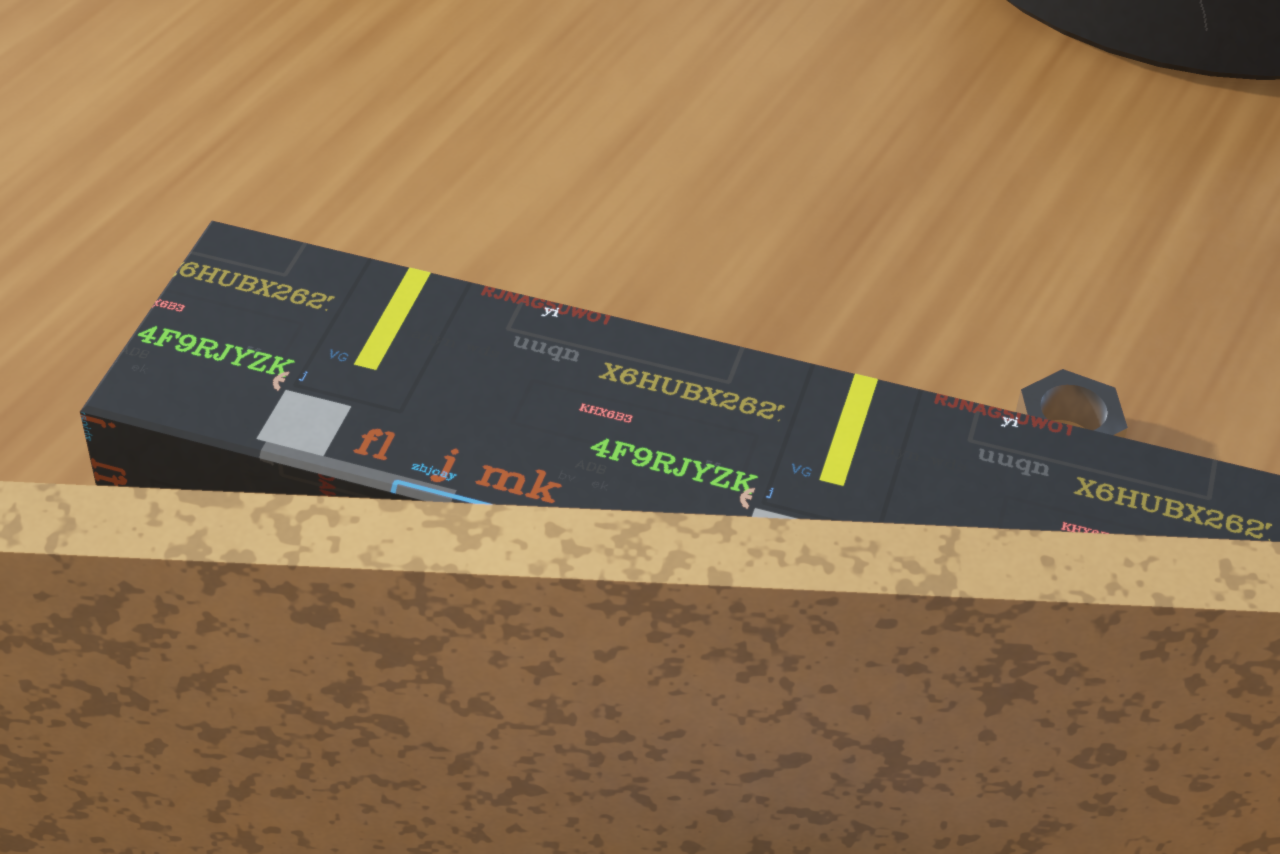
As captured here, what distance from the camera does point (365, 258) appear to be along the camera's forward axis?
32.4 cm

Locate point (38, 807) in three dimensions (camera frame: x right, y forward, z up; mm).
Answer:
(-77, 269, -48)

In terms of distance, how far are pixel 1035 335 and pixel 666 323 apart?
0.065 m

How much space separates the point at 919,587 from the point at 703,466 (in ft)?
0.221

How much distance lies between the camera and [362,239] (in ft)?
1.257

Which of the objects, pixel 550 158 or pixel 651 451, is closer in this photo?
pixel 651 451

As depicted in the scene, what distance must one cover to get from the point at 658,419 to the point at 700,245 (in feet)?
0.294

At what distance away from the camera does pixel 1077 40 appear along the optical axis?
43.4cm

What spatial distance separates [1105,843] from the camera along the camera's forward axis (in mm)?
268

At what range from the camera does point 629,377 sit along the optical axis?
1.010 ft

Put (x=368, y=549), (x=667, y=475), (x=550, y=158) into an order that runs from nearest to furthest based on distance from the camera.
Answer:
(x=368, y=549) → (x=667, y=475) → (x=550, y=158)

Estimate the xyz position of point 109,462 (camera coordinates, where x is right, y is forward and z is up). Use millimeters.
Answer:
(-77, 306, -5)

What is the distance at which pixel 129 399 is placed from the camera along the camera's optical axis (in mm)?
301

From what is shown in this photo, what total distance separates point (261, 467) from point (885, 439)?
8.8 centimetres

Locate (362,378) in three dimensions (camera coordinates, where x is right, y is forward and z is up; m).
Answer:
(-0.040, 0.306, 0.007)

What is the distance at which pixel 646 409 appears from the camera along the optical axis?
0.304 metres

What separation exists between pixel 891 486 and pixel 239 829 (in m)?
0.100

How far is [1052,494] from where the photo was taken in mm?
295

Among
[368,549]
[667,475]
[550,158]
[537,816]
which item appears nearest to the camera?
[368,549]

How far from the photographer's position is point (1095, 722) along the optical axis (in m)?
0.249

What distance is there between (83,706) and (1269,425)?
0.677 feet

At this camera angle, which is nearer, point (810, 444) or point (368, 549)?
point (368, 549)

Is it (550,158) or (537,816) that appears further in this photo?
(550,158)
